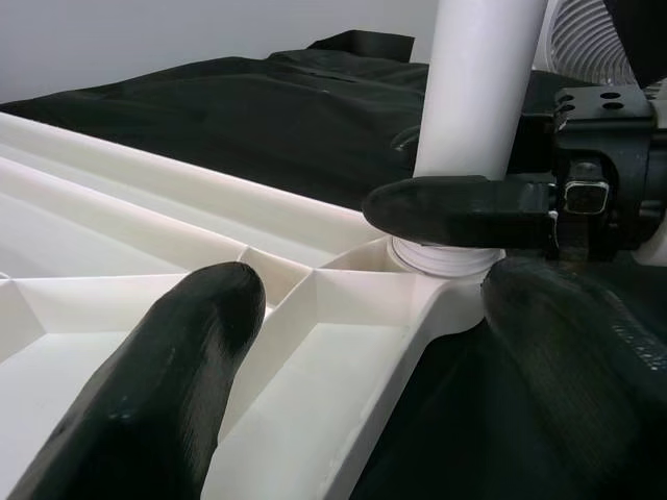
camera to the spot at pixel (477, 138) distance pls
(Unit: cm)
15.9 cm

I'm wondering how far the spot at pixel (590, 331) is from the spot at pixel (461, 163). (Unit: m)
0.108 m

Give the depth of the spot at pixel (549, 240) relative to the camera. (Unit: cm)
14.0 cm

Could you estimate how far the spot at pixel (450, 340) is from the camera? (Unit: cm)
19.6 cm

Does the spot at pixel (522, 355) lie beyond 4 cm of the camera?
yep

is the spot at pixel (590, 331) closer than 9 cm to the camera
yep

